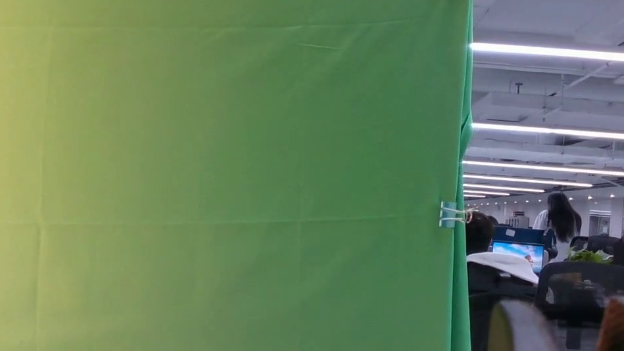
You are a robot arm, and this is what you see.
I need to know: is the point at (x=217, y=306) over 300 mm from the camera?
yes
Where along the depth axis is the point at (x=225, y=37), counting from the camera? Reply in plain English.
Approximately 725 mm.
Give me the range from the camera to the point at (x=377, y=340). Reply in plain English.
725 mm.
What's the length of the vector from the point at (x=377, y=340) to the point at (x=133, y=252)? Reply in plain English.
Best guess: 314 mm.
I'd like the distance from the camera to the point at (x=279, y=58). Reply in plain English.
It's about 723 mm away.
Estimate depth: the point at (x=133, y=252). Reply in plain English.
It's about 738 mm away.
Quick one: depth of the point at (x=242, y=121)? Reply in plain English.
728 mm, roughly.
